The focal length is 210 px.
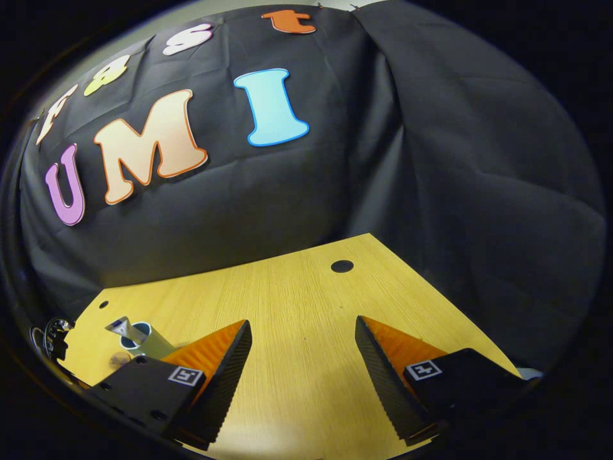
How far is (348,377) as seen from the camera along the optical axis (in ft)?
0.681

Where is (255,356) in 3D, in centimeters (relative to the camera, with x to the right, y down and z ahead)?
(-8.3, 23.5, 26.9)

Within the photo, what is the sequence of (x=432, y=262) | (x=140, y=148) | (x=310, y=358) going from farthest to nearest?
(x=432, y=262), (x=140, y=148), (x=310, y=358)

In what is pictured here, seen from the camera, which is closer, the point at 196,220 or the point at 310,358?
the point at 310,358

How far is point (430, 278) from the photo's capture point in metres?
0.681

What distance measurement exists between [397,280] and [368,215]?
29.2 centimetres

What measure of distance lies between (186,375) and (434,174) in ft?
2.332

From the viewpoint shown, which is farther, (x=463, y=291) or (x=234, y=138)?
(x=463, y=291)

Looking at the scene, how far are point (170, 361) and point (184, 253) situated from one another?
1.828ft

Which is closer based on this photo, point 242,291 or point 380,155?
point 242,291

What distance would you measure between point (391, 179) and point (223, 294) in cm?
61.4

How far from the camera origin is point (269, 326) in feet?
1.104

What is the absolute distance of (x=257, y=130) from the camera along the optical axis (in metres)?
0.473

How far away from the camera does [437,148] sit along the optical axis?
0.476 meters

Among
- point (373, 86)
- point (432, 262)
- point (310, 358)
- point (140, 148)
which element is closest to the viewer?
point (310, 358)

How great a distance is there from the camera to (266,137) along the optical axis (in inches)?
19.02

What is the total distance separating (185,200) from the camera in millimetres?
487

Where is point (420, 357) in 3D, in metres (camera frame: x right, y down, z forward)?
(0.061, 0.075, 0.076)

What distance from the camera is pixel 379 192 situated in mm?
604

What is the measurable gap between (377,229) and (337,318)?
403 mm

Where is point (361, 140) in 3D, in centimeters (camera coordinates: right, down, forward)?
(16.4, -29.9, 54.1)

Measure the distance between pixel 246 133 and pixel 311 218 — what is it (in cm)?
32.7

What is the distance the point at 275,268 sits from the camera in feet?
1.783
